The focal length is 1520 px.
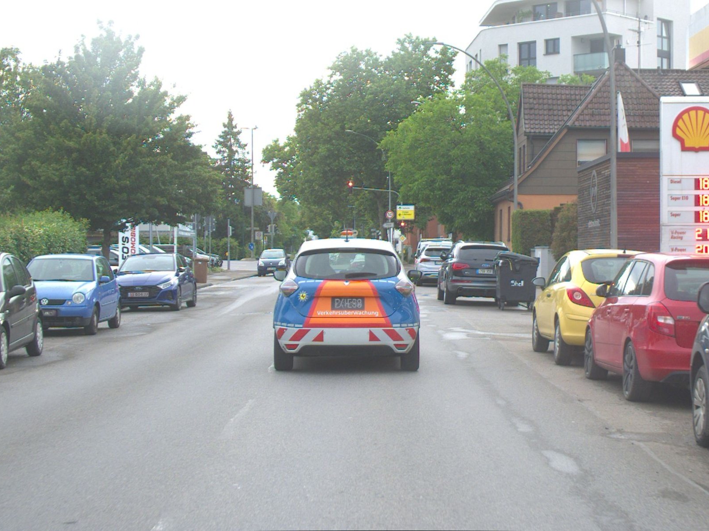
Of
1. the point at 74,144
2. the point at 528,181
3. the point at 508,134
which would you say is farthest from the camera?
the point at 508,134

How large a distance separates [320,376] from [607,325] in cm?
324

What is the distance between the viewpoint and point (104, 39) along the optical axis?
175ft

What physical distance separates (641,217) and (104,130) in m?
18.4

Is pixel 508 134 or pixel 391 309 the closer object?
pixel 391 309

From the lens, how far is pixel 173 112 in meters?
51.4

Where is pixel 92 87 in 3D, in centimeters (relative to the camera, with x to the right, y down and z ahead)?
(-882, -596, 5120)

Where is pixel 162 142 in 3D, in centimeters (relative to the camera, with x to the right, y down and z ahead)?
(-644, -410, 5103)

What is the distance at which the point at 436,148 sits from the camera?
7189 centimetres

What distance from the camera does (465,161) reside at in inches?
2917

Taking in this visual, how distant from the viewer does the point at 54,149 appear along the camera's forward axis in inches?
1991

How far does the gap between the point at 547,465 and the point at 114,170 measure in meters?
41.0

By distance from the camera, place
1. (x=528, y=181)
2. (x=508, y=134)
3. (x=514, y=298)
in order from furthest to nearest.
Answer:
1. (x=508, y=134)
2. (x=528, y=181)
3. (x=514, y=298)

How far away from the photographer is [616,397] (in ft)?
49.8

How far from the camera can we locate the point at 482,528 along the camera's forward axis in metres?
8.08

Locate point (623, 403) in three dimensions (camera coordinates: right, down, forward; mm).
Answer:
(2610, 1329, 14704)

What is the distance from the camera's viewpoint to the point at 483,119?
2941 inches

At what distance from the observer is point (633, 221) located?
39936 millimetres

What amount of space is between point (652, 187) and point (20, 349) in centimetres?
2387

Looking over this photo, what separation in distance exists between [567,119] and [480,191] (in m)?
7.16

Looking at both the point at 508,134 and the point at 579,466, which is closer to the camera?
the point at 579,466

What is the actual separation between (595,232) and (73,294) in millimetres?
22704

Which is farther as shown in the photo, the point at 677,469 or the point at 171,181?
the point at 171,181
